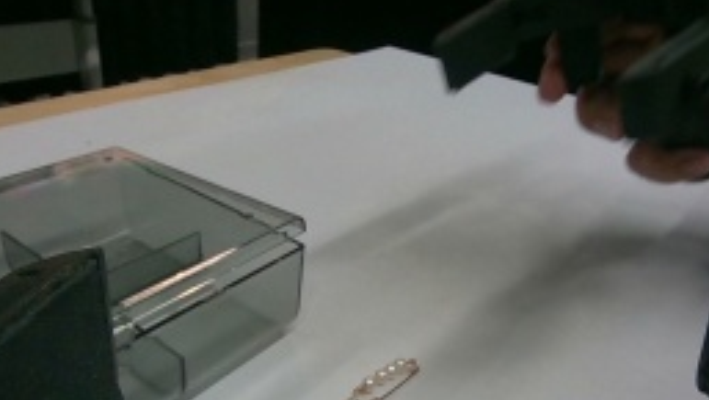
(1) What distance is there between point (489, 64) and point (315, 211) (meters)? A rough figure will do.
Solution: 0.14 m
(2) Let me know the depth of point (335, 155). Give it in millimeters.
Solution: 439 mm
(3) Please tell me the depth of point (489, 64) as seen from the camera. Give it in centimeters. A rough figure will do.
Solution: 27 cm
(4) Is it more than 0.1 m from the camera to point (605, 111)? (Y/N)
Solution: Y
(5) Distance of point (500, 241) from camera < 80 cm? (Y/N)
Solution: Y
